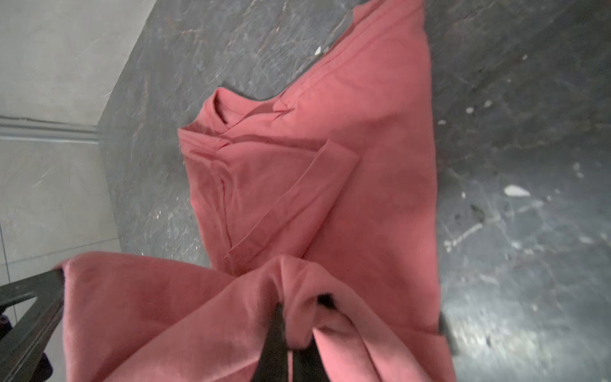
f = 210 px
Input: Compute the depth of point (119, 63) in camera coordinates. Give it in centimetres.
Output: 41.4
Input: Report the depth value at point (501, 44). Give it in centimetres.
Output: 10.9
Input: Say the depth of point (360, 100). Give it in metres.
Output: 0.148
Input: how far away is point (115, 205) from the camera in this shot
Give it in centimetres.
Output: 51.8
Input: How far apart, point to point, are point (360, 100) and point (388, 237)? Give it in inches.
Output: 3.6
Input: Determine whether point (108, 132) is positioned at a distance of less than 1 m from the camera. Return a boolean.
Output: true
